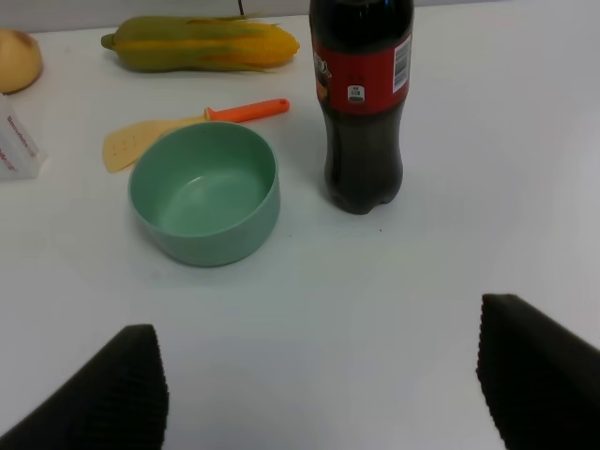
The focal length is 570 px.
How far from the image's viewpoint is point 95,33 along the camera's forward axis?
634mm

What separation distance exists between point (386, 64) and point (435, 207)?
0.527 ft

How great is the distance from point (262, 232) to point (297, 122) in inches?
5.68

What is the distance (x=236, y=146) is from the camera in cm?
46.8

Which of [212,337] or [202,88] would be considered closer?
[212,337]

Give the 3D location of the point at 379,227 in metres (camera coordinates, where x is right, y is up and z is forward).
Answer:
(0.061, -0.001, 0.450)

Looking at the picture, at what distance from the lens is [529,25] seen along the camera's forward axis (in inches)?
23.29

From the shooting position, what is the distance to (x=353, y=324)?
39.9 cm

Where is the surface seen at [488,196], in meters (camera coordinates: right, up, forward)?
(0.150, 0.024, 0.461)

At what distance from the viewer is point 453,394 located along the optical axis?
0.365 metres

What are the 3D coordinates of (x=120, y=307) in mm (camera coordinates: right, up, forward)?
(-133, -60, 422)

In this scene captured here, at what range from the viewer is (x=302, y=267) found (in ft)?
1.417

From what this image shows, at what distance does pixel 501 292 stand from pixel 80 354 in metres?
0.298

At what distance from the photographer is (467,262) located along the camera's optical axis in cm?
42.4

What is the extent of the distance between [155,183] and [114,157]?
0.274ft

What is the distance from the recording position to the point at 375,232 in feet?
1.467

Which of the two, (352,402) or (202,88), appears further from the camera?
(202,88)

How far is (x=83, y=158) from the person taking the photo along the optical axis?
519mm

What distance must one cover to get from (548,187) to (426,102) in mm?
138

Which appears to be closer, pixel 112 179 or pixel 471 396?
pixel 471 396
